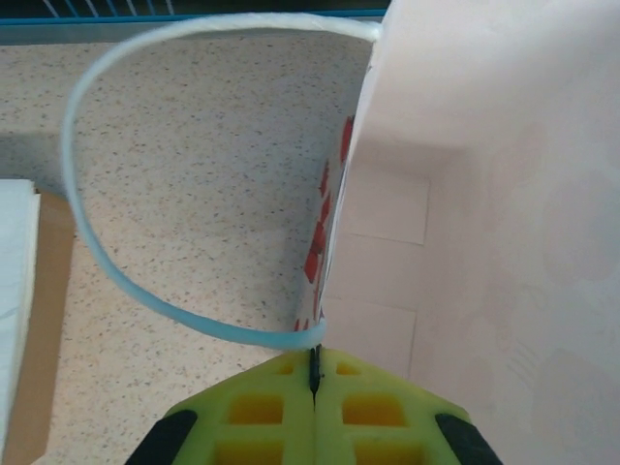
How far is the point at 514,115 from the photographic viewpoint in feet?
0.774

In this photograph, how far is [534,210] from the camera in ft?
0.710

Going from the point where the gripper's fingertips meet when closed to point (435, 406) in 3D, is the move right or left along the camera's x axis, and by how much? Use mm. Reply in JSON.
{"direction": "right", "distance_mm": 20}

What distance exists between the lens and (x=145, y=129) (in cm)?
35.3

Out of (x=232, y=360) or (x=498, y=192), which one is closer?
(x=498, y=192)

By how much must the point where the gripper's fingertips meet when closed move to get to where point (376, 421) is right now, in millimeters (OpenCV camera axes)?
(11, 1, -23)

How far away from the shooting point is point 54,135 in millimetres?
341

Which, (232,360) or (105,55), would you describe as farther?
(105,55)

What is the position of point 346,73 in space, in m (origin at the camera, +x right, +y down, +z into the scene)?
(0.038, -0.165, 0.390)

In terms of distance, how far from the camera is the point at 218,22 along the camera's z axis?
37.9 centimetres

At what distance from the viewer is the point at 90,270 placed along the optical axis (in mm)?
326

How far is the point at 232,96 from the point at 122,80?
104 mm

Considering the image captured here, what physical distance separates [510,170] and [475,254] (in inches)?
2.48

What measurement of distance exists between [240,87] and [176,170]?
0.341 feet

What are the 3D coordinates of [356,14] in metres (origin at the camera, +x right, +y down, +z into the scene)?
(0.051, -0.239, 0.411)

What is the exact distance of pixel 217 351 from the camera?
1.076 feet

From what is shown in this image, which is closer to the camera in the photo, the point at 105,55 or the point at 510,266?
the point at 510,266

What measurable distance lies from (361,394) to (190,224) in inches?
11.85

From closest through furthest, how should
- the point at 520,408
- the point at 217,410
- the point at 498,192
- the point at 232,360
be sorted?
1. the point at 217,410
2. the point at 520,408
3. the point at 498,192
4. the point at 232,360

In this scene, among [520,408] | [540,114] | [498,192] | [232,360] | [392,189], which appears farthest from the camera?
[392,189]

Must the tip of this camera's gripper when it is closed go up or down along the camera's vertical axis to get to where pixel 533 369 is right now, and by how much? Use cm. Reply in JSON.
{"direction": "down", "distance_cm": 3.8}

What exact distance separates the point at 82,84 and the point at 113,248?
159 mm

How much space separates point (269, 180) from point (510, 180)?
0.206 m

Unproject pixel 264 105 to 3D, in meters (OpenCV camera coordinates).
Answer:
(-0.044, -0.125, 0.372)

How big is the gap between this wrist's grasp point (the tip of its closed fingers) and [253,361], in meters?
0.255

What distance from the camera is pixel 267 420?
7.0 centimetres

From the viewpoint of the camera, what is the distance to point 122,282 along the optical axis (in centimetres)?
32.3
